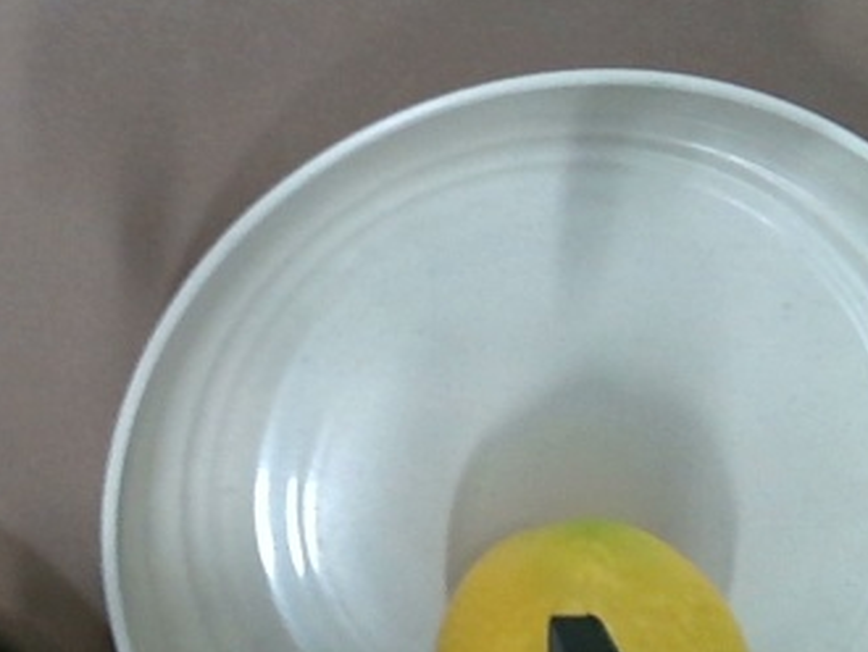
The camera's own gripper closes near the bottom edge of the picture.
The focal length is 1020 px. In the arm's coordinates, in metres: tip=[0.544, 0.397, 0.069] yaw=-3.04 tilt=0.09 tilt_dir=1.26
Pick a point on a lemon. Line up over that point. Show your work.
Lemon: pixel (672, 624)
Spot straight below the gripper: (276, 489)
Offset right in the image ≈ 0.073 m
Offset up in the image ≈ -0.009 m
Image right, in the arm's axes = (cos(yaw), sin(yaw)) = (cos(-3.04), sin(-3.04)) = (-0.995, -0.101)
Image up, in the arm's axes = (-sin(yaw), cos(yaw)) = (0.101, -0.995)
Move = offset right * image right + offset up * image up = 0.073 * (-0.995, -0.101) + (-0.009) * (0.101, -0.995) = (-0.074, 0.002) m
New position = tip + move = (0.544, 0.397) + (-0.074, 0.002) = (0.470, 0.399) m
Distance to move = sqrt((-0.074)^2 + 0.002^2) = 0.074 m
Lined up before moving (within 0.02 m)? 0.074 >= 0.02, so no
